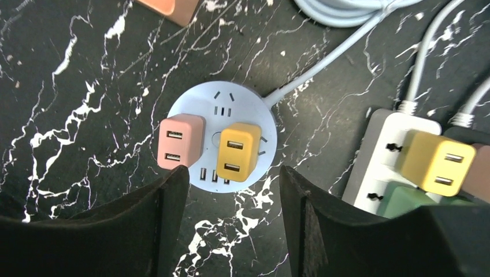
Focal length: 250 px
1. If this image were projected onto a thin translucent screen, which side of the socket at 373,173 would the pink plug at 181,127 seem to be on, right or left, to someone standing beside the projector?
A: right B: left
B
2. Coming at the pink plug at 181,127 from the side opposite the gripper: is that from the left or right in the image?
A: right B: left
B
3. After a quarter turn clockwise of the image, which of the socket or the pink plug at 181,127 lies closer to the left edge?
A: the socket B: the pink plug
A
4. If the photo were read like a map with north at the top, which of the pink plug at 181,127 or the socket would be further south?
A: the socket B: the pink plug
A
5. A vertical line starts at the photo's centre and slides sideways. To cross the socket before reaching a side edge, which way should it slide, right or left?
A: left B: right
B
